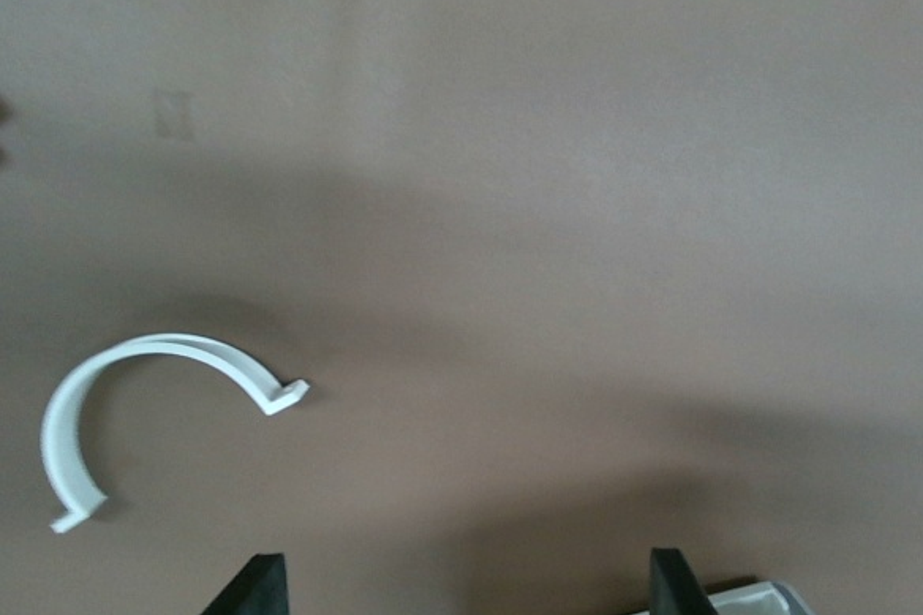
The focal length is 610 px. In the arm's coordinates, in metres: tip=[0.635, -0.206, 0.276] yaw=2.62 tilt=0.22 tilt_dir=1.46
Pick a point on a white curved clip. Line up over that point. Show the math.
White curved clip: at (71, 481)
Where the gripper would land: (458, 306)
Offset right in the picture: about -0.273 m
Offset up in the picture: about -0.107 m
Picture right, in the arm's axes = (cos(yaw), sin(yaw)) = (cos(2.62), sin(2.62)) = (-0.867, 0.498)
Picture up, in the arm's axes = (-sin(yaw), cos(yaw)) = (-0.498, -0.867)
Move = offset right * picture right + offset up * picture up = -0.273 * (-0.867, 0.498) + (-0.107) * (-0.498, -0.867) = (0.290, -0.043) m
New position = tip + move = (0.635, -0.206) + (0.290, -0.043) = (0.925, -0.249) m
Length of the move = sqrt(0.290^2 + (-0.043)^2) = 0.293 m
Lined up before moving (within 0.02 m)? 0.293 >= 0.02, so no
